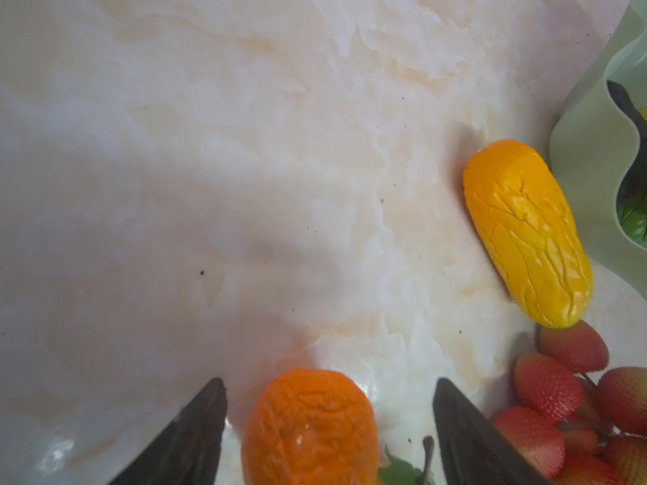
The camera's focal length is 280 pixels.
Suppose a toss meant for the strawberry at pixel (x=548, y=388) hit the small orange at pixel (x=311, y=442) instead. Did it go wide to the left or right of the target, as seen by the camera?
left
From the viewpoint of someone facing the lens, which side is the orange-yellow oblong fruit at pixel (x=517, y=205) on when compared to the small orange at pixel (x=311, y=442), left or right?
left
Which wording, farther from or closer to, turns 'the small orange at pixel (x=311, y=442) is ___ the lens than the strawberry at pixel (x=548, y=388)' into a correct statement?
closer to
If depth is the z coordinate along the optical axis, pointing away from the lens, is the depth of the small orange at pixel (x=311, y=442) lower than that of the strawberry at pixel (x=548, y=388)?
yes
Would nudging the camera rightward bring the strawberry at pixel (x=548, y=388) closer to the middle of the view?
yes
